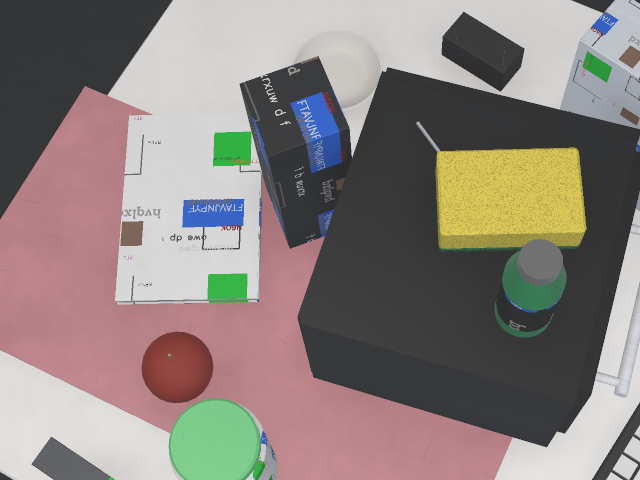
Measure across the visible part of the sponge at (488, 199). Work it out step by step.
Actual size ≈ 11.3 cm
Edge pixels: (436, 201), (582, 197)
Size in pixels = √((582 − 436)² + (201 − 197)²) = 146 px
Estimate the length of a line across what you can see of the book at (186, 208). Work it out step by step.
Actual size ≈ 13.8 cm
Edge pixels: (122, 208), (261, 208)
Size in pixels = 261 − 122 = 139 px
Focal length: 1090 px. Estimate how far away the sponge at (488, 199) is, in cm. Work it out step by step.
Depth = focal length × actual size ÷ size in pixels = 1090 × 11.3 ÷ 146 = 84.4 cm
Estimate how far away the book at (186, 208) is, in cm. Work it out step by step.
Depth = focal length × actual size ÷ size in pixels = 1090 × 13.8 ÷ 139 = 108.2 cm
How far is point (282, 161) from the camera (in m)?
0.90
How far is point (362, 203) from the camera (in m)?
0.90
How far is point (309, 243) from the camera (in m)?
1.07
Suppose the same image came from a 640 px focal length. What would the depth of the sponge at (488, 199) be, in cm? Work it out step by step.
Depth = focal length × actual size ÷ size in pixels = 640 × 11.3 ÷ 146 = 49.5 cm
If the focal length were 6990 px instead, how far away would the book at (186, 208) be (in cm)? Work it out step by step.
Depth = focal length × actual size ÷ size in pixels = 6990 × 13.8 ÷ 139 = 694.0 cm
